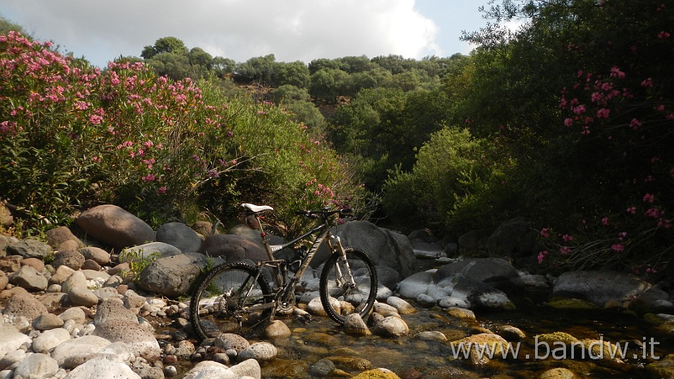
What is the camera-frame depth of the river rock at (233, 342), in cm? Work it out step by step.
Edge pixels: (213, 340), (249, 345)
Actual span across the line of sight ~ 38.4 cm
Span in the image = sqrt((249 - 213)**2 + (345 - 340)**2) = 36 px
Focal length ~ 500 px
Depth = focal length * actual span / span in the image = 500 * 38.4 / 36 = 533.3 cm
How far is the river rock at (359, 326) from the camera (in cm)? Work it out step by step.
Edge pixels: (343, 330), (370, 330)
Actual span across the line of sight ~ 33.6 cm
Span in the image = 370 - 343 = 27 px
Depth = focal length * actual span / span in the image = 500 * 33.6 / 27 = 622.2 cm
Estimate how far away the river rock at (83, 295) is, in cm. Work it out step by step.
Edge pixels: (67, 296), (98, 298)
Actual span across the line of sight ~ 37.4 cm
Span in the image = sqrt((98 - 67)**2 + (298 - 296)**2) = 31 px
Depth = focal length * actual span / span in the image = 500 * 37.4 / 31 = 603.2 cm
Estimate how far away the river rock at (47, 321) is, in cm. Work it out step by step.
Edge pixels: (32, 326), (63, 321)
Actual span across the line of sight ~ 33.9 cm
Span in the image = sqrt((63 - 32)**2 + (326 - 321)**2) = 31 px
Depth = focal length * actual span / span in the image = 500 * 33.9 / 31 = 546.8 cm
